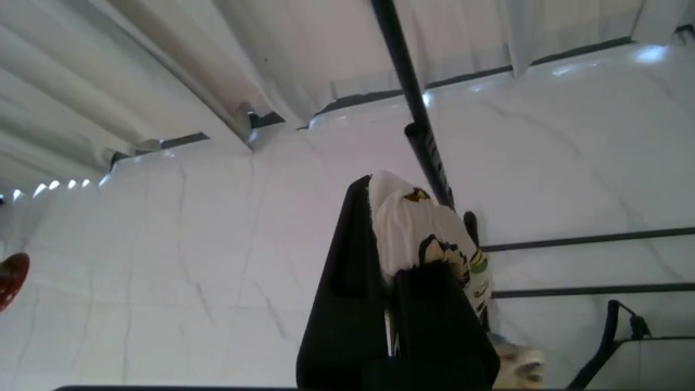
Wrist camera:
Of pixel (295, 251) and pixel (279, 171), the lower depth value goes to pixel (295, 251).
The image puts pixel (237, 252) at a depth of 1.50 meters.
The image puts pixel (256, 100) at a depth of 1.66 meters.
